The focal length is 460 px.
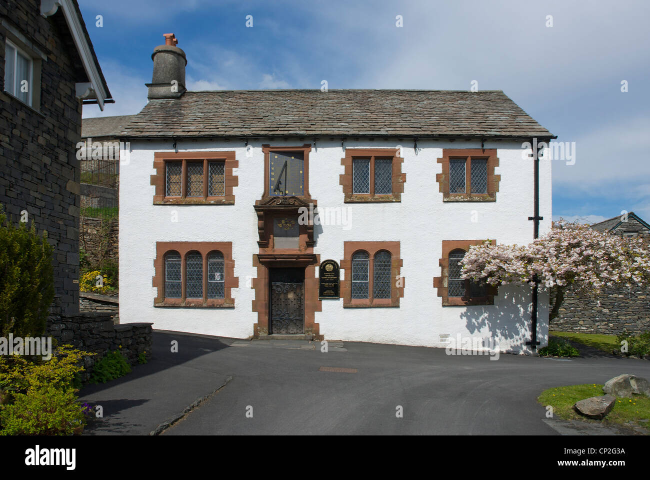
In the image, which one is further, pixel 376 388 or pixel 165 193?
pixel 165 193

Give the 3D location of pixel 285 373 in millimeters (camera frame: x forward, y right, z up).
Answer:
(10766, -926, -3136)

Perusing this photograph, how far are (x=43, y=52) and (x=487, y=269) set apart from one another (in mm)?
13293

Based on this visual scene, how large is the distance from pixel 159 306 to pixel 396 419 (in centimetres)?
1092

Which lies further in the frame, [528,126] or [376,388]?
[528,126]

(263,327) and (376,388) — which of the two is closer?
(376,388)

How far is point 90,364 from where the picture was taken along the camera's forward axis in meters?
8.84

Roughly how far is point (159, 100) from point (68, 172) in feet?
29.2

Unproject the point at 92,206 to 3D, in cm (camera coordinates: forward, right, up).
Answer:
(2327, -1184, 171)

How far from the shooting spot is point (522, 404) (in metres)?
8.53

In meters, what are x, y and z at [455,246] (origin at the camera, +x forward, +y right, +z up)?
(15.76, 4.50, -0.21)

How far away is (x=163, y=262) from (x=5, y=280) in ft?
32.0

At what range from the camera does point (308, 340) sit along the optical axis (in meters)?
15.7

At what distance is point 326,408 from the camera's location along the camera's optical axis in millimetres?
7934

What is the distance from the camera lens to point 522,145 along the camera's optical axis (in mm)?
16141

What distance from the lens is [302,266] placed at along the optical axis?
52.1 feet

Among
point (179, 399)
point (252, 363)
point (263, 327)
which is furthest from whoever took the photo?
point (263, 327)

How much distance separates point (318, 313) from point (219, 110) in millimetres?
8698

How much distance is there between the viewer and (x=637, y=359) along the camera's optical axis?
15477 mm

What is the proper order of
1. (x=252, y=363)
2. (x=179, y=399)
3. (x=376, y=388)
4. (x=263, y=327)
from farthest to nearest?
(x=263, y=327)
(x=252, y=363)
(x=376, y=388)
(x=179, y=399)

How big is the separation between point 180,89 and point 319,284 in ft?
33.8

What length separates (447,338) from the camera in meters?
15.7

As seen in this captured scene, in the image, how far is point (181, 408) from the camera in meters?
7.54
